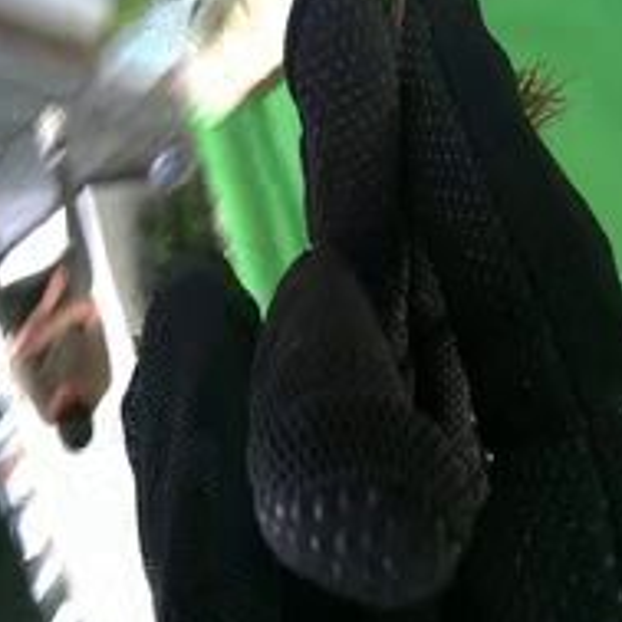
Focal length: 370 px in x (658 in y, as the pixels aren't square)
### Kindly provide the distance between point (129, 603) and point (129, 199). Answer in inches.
Looks like 70.6 inches.

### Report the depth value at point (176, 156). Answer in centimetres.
292.1 centimetres, roughly.

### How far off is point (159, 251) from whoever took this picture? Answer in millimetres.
That's 2945 millimetres.

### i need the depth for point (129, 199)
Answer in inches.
Around 115.7 inches.

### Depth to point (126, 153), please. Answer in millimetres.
2703 millimetres from the camera.

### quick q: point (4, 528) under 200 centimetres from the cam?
yes

